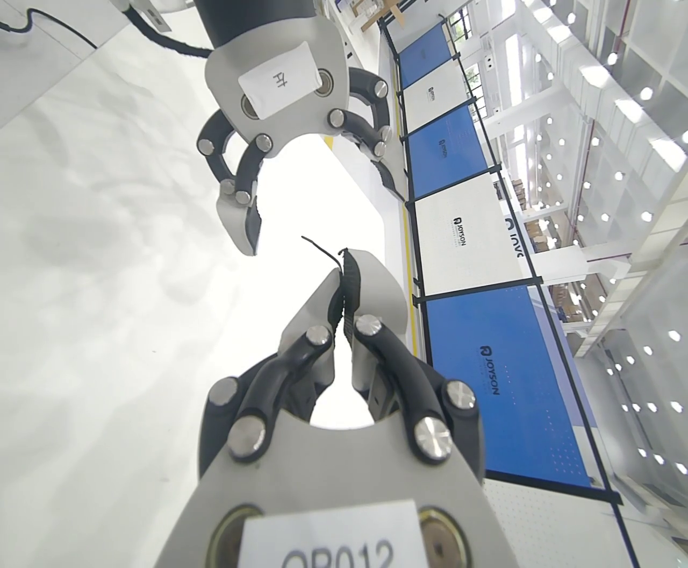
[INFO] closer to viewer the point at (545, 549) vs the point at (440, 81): The point at (545, 549)
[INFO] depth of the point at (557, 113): 15 ft
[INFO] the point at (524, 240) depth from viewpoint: 7 ft
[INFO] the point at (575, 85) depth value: 13 ft
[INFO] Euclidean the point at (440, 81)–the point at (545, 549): 17 ft
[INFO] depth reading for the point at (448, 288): 8 ft
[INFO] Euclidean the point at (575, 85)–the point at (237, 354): 20 ft
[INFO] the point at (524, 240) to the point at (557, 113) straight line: 14 ft
